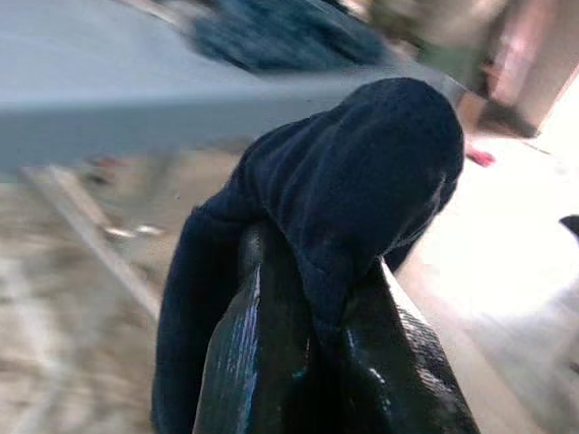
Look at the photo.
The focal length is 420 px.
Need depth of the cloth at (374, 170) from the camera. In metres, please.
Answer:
The depth is 0.062 metres.
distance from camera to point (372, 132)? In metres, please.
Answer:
Close to 0.065 metres.
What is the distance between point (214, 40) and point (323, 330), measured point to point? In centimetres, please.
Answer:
Just about 36.3 centimetres.
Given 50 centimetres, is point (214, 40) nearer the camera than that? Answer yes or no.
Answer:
yes
